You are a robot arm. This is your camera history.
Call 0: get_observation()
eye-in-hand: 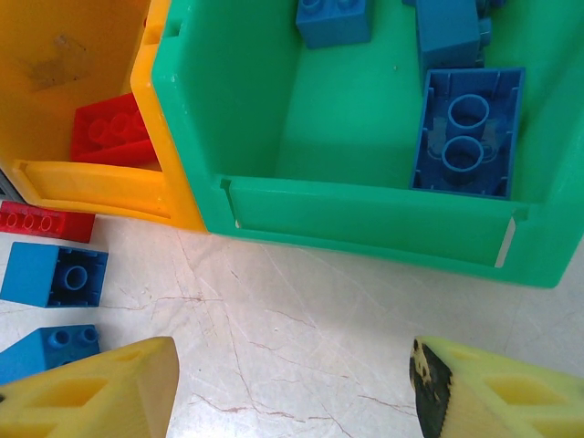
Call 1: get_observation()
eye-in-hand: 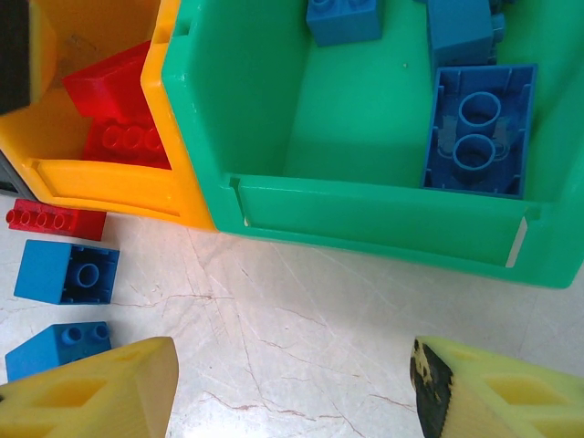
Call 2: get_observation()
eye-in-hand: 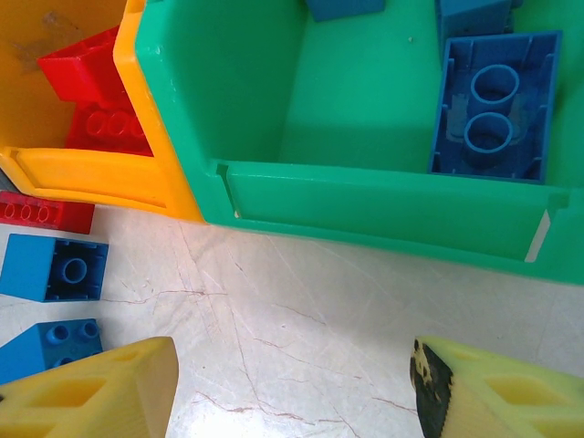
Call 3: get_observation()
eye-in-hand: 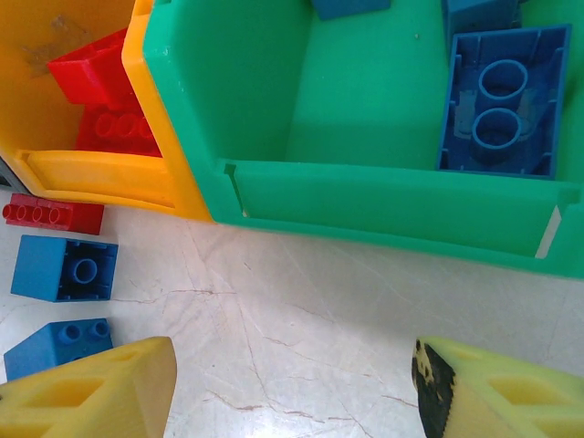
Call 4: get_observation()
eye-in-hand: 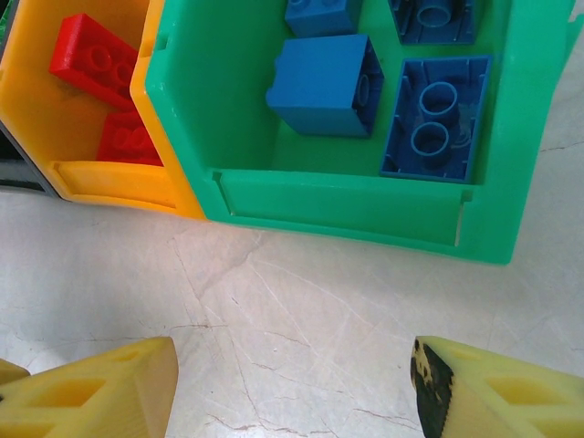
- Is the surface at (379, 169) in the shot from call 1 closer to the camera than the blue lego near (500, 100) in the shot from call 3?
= No
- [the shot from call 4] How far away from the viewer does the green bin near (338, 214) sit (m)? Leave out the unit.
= 0.130
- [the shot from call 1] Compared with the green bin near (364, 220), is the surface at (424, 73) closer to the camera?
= No
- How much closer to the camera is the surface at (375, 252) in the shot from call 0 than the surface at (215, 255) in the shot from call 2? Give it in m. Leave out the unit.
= 0.051
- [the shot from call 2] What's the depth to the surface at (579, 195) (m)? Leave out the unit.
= 0.080
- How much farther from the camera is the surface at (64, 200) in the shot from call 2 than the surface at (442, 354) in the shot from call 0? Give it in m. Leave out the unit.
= 0.103
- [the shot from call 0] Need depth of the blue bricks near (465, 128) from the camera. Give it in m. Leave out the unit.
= 0.122
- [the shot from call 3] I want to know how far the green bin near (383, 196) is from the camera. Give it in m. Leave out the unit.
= 0.101
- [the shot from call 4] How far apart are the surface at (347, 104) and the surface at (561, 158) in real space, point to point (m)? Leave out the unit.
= 0.082
